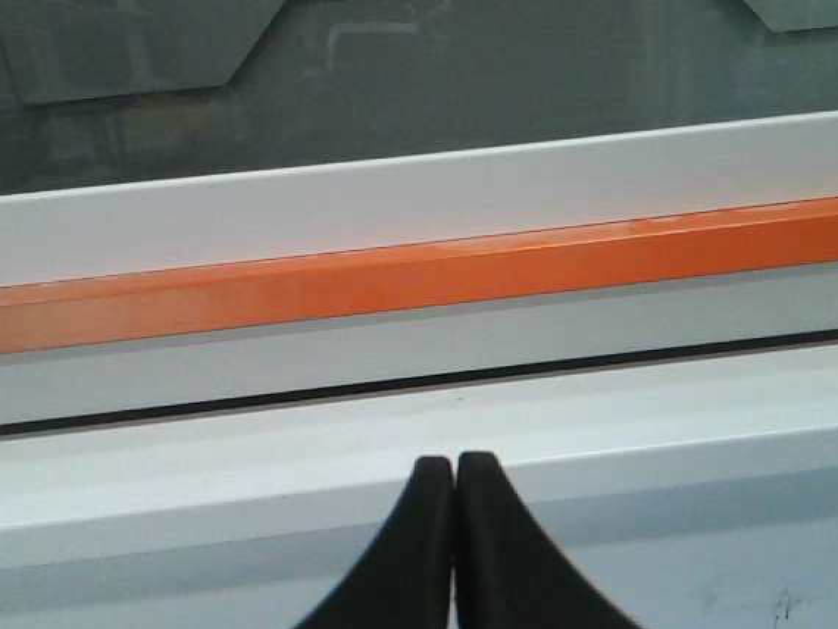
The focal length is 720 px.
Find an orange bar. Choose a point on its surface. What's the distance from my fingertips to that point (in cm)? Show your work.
Where the fingertips would meet: pixel (454, 502), depth ≈ 12.0 cm
Orange bar: pixel (122, 307), depth ≈ 29.0 cm
Ahead = object depth − fingertip depth = 29.0 − 12.0 = 17.0 cm
Right of the fingertips ≈ -13.2 cm
Down from the fingertips ≈ -3.6 cm
Distance = √(ahead² + right² + down²) = √(17.0² + (-13.2)² + (-3.6)²) = 21.8 cm
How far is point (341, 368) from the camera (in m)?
0.327
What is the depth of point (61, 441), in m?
0.320
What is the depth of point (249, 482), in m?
0.286
